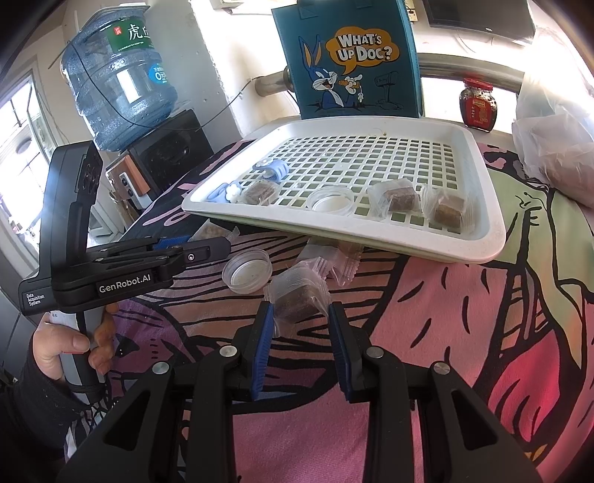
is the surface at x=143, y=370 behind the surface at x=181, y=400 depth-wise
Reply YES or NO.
YES
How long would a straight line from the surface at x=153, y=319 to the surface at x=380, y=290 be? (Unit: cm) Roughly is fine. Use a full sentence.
The segment joining the surface at x=153, y=319 and the surface at x=380, y=290 has a length of 19 cm.
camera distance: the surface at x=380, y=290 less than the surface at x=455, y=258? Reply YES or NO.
NO
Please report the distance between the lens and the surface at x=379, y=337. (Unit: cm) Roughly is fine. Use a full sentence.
The surface at x=379, y=337 sits 12 cm from the camera.
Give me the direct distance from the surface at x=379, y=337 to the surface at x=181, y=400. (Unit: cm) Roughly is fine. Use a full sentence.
Between the surface at x=379, y=337 and the surface at x=181, y=400, the distance is 11 cm.
